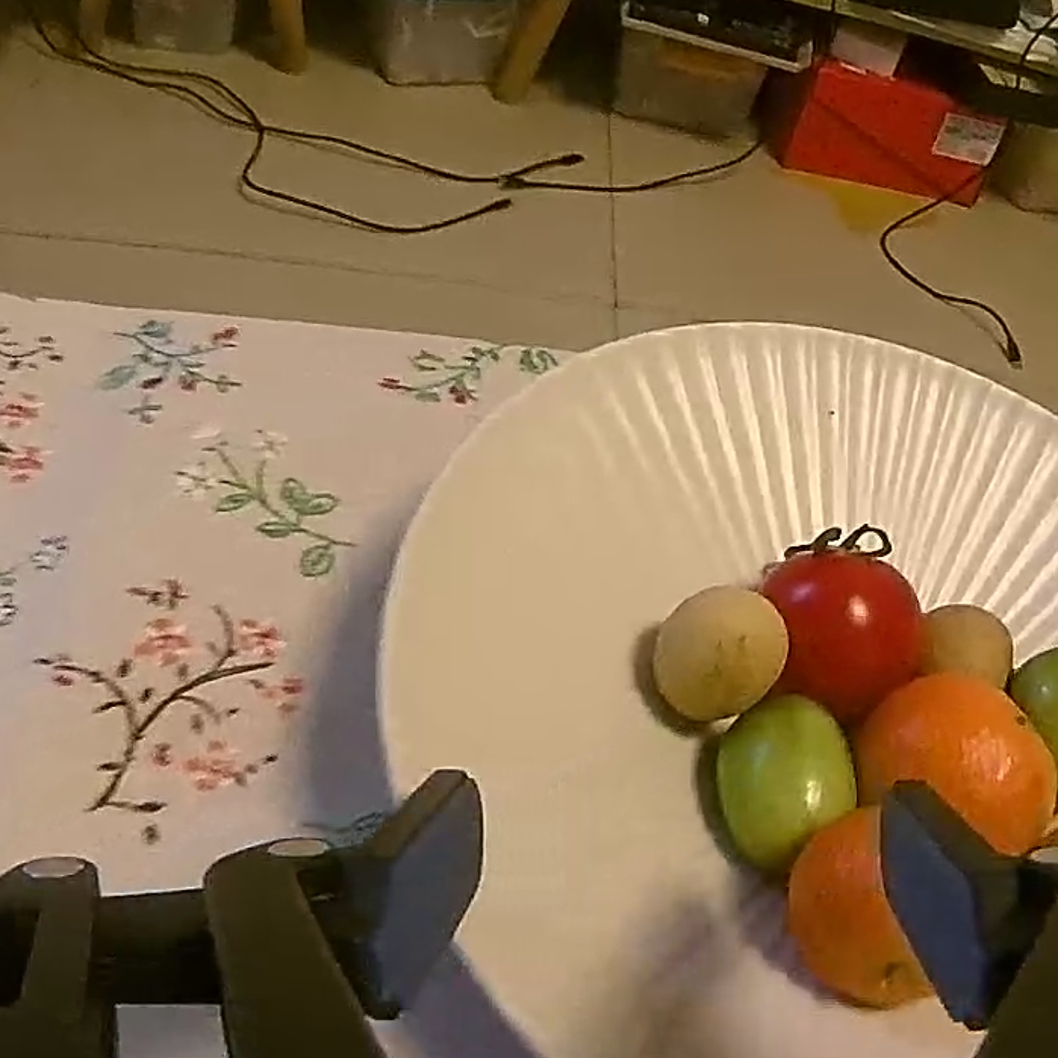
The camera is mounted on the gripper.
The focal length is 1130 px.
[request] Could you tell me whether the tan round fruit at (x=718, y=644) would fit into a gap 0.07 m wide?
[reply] Yes
